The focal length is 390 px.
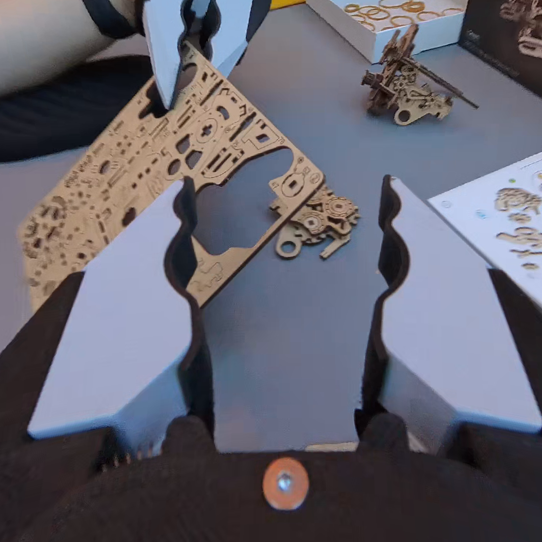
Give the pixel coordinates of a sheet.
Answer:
[139,199]

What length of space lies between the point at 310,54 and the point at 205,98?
0.812 feet

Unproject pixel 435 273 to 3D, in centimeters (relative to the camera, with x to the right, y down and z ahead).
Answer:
(3.8, 0.0, 8.8)

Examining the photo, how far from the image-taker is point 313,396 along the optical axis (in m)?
0.208

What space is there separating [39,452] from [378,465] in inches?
1.92

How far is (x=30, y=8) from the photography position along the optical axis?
31.5cm

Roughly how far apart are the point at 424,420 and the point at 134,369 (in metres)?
0.051

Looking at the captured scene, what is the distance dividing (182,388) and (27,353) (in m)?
0.029

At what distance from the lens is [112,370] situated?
7.4 cm

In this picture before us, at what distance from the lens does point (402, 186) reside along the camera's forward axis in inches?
4.61

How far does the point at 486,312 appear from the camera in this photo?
0.079m

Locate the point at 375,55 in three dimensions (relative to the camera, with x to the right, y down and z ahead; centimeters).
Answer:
(10.8, -22.1, 36.5)

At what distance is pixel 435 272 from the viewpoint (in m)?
0.089

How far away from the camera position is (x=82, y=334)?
80mm

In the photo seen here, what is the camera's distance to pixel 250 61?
15.69 inches
